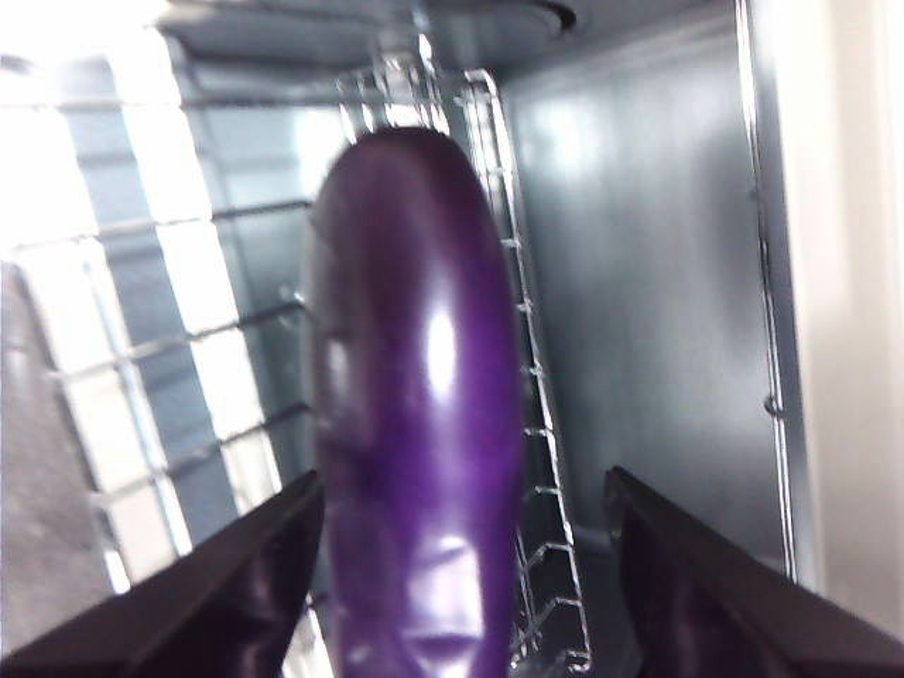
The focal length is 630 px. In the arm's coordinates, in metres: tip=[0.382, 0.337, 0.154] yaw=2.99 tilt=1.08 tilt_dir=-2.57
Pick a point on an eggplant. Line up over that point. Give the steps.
Eggplant: at (415, 408)
Spot straight below the gripper: (468, 490)
Gap right in the picture ~ -0.018 m
Gap up in the picture ~ 0.013 m
Picture right, in the arm's axes = (cos(yaw), sin(yaw)) = (cos(2.99), sin(2.99)) = (-0.989, 0.151)
Picture up, in the arm's axes = (-sin(yaw), cos(yaw)) = (-0.151, -0.989)
Move = gap right * picture right + gap up * picture up = -0.018 * (-0.989, 0.151) + 0.013 * (-0.151, -0.989) = (0.016, -0.016) m
Target = tip + move = (0.382, 0.337) + (0.016, -0.016) = (0.398, 0.321) m
Distance to move = sqrt(0.016**2 + (-0.016)**2) = 0.023 m
Lined up to begin with (within 0.02 m)? 0.023 >= 0.02, so no
